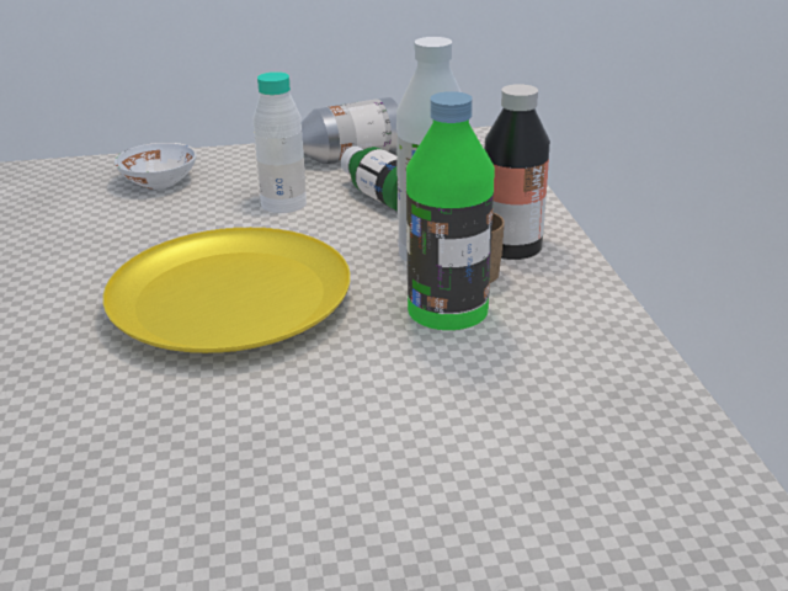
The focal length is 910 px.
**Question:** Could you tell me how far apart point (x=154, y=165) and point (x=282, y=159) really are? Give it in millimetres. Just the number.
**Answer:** 192

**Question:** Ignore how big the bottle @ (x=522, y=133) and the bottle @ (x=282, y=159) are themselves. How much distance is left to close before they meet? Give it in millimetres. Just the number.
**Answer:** 188

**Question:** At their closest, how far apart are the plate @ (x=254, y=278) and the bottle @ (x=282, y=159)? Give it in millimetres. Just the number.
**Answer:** 70

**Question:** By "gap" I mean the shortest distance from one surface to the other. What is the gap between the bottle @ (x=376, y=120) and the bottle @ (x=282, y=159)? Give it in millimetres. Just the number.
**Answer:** 54

